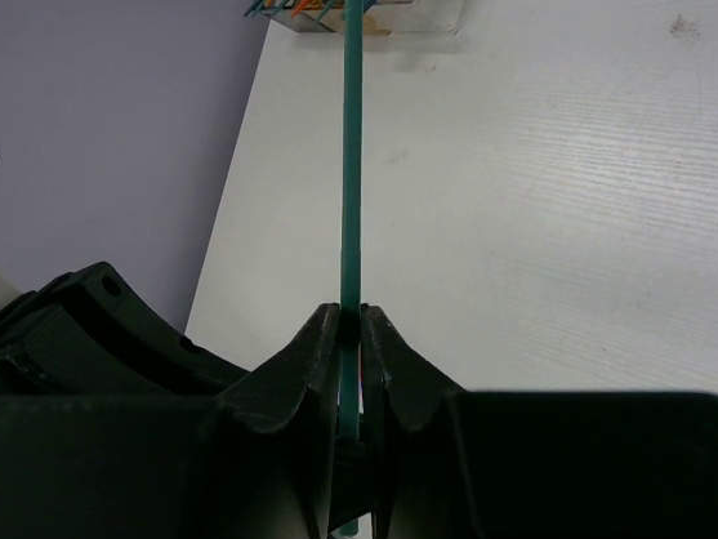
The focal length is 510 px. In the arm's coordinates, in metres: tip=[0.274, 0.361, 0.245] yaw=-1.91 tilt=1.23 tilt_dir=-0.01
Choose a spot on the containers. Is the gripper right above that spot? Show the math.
Containers: at (436, 8)
Spot straight below the gripper: (349, 316)
Offset right in the picture ~ -0.111 m, after correcting for the viewing angle (in raw pixels, the point is right of the landing spot)
Offset up in the picture ~ 0.306 m
Picture right, in the arm's axes = (cos(yaw), sin(yaw)) = (cos(-1.91), sin(-1.91)) = (-0.333, -0.943)
Picture up, in the arm's axes = (-sin(yaw), cos(yaw)) = (0.943, -0.333)
Move = offset right * picture right + offset up * picture up = -0.111 * (-0.333, -0.943) + 0.306 * (0.943, -0.333) = (0.326, 0.003) m
New position = tip + move = (0.274, 0.361) + (0.326, 0.003) = (0.600, 0.364) m
Length of the move = sqrt(0.326**2 + 0.003**2) = 0.326 m
Lined up (within 0.02 m)? 0.326 >= 0.02, so no
